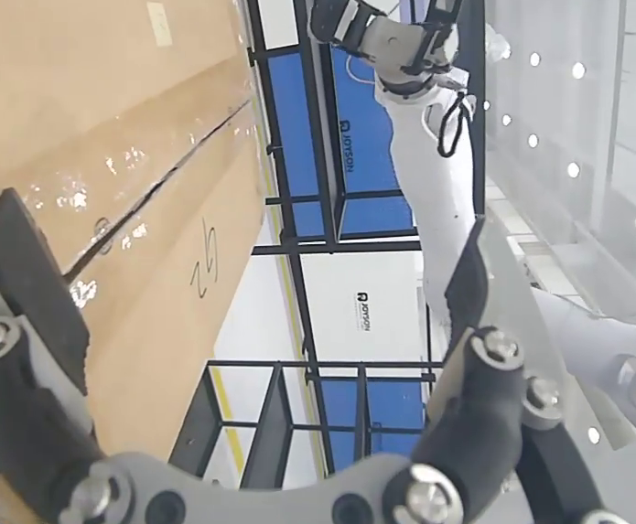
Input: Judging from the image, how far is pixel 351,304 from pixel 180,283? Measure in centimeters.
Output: roughly 344.4 cm
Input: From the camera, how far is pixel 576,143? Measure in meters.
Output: Depth: 5.441 m.
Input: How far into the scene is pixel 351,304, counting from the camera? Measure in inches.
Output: That's 142.9 in.
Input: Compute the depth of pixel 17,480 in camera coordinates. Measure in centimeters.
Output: Roughly 6.5 cm.
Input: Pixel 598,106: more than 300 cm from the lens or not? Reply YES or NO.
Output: YES
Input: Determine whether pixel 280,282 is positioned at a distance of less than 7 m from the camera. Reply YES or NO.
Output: YES
